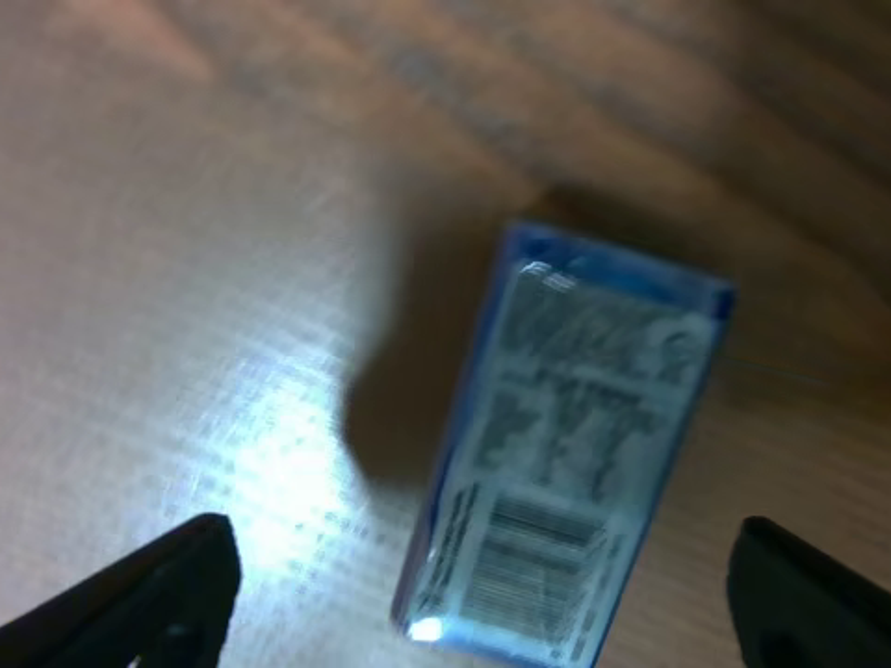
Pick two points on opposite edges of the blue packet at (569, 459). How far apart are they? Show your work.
Physical span ≈ 3.7 cm
Opposite edges: (450, 423), (661, 488)
Span in the image = √((661 - 450)² + (488 - 423)²) = 221 px
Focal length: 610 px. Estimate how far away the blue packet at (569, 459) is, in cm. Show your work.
Depth = focal length × physical span / span in the image = 610 × 3.7 / 221 = 10.2 cm
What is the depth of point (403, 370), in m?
0.123
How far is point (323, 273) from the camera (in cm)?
12.0
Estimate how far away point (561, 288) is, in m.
0.096
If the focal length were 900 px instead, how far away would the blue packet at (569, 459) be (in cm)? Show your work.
Depth = focal length × physical span / span in the image = 900 × 3.7 / 221 = 15.1 cm
